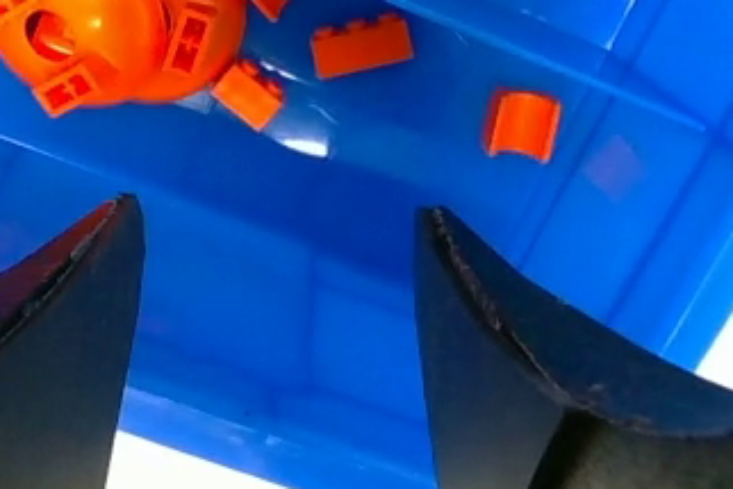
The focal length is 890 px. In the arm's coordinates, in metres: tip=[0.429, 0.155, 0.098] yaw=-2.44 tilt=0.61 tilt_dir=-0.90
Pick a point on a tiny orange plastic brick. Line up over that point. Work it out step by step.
Tiny orange plastic brick: pixel (524, 119)
Where the gripper would land: (285, 99)
Error right in the image ≈ 0.061 m
Error up in the image ≈ -0.004 m
Image right, in the arm's axes = (cos(yaw), sin(yaw)) = (cos(-2.44), sin(-2.44)) = (-0.764, -0.645)
Image up, in the arm's axes = (-sin(yaw), cos(yaw)) = (0.645, -0.764)
Move = error right · image right + error up · image up = 0.061 · (-0.764, -0.645) + (-0.004) · (0.645, -0.764) = (-0.049, -0.036) m
Target = tip + move = (0.429, 0.155) + (-0.049, -0.036) = (0.380, 0.119) m
Length of the move = √((-0.049)² + (-0.036)²) = 0.061 m
Lined up to begin with (within 0.02 m)? 0.061 ≥ 0.02, so no
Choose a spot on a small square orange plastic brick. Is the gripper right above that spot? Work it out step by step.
Small square orange plastic brick: pixel (246, 92)
Where the gripper would land: (285, 99)
Error right in the image ≈ -0.009 m
Error up in the image ≈ 0.003 m
Image right, in the arm's axes = (cos(yaw), sin(yaw)) = (cos(-2.44), sin(-2.44)) = (-0.764, -0.645)
Image up, in the arm's axes = (-sin(yaw), cos(yaw)) = (0.645, -0.764)
Move = error right · image right + error up · image up = -0.009 · (-0.764, -0.645) + 0.003 · (0.645, -0.764) = (0.009, 0.004) m
Target = tip + move = (0.429, 0.155) + (0.009, 0.004) = (0.438, 0.159) m
Length of the move = √(0.009² + 0.004²) = 0.010 m
Lined up (within 0.02 m)? 0.010 < 0.02, so yes
